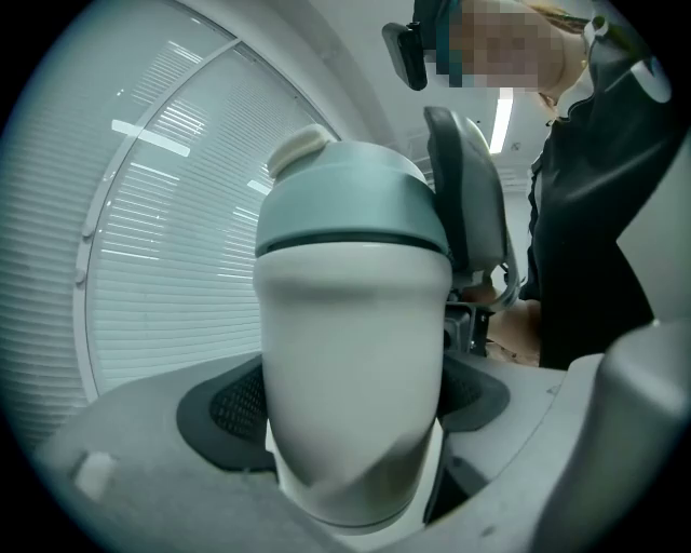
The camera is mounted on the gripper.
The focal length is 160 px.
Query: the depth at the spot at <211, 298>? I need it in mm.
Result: about 381 mm
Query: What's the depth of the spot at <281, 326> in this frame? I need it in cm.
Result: about 7.4 cm
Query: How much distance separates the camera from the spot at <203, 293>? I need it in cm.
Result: about 36.4 cm
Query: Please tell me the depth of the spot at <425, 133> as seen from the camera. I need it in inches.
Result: about 74.3 in
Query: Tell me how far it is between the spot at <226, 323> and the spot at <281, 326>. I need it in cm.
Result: about 49.1 cm
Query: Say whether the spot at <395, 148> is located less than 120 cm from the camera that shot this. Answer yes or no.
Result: no
